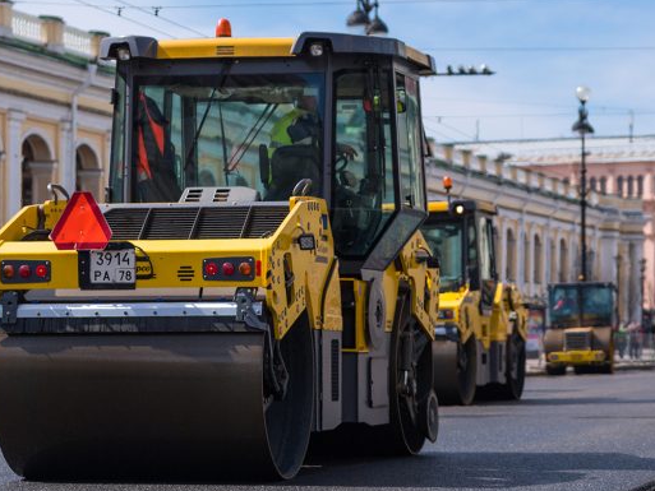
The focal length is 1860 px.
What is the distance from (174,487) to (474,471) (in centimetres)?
268

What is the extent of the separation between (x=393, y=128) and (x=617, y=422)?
813 cm

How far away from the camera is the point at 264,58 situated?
43.9ft

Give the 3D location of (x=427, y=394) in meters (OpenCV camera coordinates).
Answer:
(0.79, 1.19, 14.81)

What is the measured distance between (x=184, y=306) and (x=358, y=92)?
278cm

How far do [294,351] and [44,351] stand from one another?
1615 millimetres

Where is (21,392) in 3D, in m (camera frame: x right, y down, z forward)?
(-1.88, 0.90, 11.63)

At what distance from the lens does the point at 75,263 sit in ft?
38.3

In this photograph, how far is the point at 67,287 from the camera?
1167cm

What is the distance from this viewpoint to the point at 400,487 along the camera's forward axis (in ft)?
39.2

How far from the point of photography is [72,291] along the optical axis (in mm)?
11672

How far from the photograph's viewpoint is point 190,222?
11868 mm

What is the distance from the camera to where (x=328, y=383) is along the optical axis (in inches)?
492

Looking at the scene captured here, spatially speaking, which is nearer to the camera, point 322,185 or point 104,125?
point 322,185

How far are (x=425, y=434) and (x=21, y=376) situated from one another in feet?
13.9

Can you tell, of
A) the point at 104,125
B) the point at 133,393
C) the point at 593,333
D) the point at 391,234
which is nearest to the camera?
the point at 133,393

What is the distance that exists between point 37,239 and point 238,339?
5.38 feet

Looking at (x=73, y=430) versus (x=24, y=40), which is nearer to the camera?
(x=73, y=430)

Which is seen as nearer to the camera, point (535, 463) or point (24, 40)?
point (535, 463)

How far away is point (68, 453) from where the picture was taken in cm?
1170

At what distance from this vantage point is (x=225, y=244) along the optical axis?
1152cm

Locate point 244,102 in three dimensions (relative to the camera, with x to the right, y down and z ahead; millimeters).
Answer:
(-594, -1027, 13414)

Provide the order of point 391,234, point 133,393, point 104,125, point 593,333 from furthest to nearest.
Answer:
point 104,125
point 593,333
point 391,234
point 133,393
